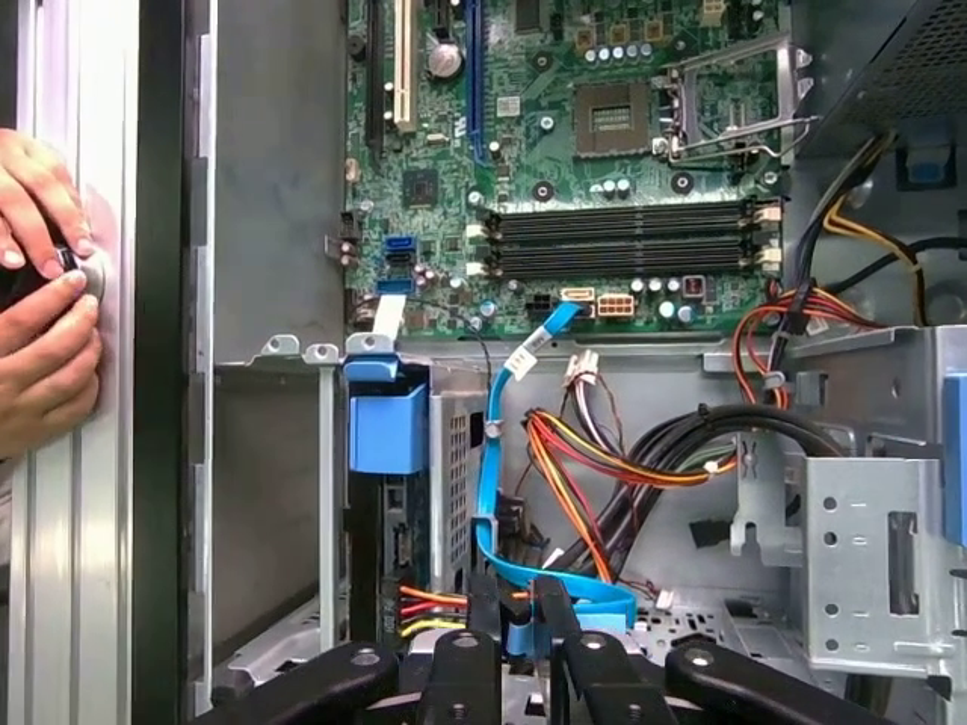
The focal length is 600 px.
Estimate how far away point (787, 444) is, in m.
0.264
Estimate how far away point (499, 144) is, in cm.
33.3
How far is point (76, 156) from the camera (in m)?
0.422
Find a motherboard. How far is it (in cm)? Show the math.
Pixel: (549, 151)
Edges: (346, 169), (780, 169)
Apparent size = 780 − 346 = 434 px
True size ≈ 24.0 cm
Distance from the camera = focal length × true size / apparent size = 600 × 24.0 / 434 = 33.2 cm
